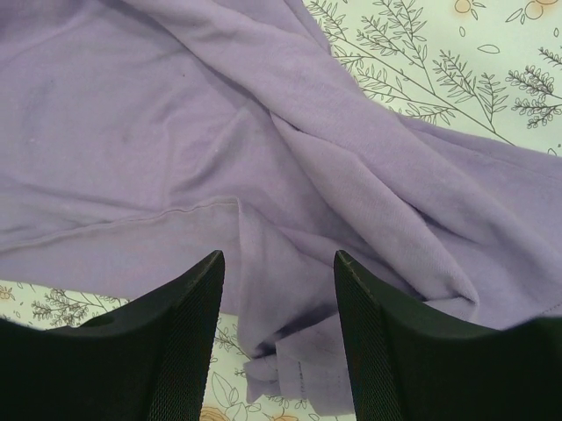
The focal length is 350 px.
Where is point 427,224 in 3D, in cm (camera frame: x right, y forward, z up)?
(8.4, 19.8, -0.6)

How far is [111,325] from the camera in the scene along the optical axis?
71mm

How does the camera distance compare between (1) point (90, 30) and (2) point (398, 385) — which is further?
(1) point (90, 30)

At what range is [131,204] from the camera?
0.242 meters

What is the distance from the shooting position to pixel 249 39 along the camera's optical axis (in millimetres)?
200

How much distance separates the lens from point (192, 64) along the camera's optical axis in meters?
0.228

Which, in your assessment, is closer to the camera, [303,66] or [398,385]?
[398,385]

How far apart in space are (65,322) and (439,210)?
0.271m

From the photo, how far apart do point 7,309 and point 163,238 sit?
0.486ft

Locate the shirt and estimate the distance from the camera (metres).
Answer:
(176,132), 0.233 metres

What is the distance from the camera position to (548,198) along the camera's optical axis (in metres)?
0.190

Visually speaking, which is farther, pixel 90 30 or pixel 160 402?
pixel 90 30

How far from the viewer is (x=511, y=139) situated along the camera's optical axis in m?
0.193

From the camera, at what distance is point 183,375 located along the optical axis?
8.8 centimetres

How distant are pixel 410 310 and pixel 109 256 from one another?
0.225 metres

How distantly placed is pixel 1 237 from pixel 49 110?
10.7 centimetres

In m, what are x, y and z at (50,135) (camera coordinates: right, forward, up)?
(-0.171, 0.253, 0.059)

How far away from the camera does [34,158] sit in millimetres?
257
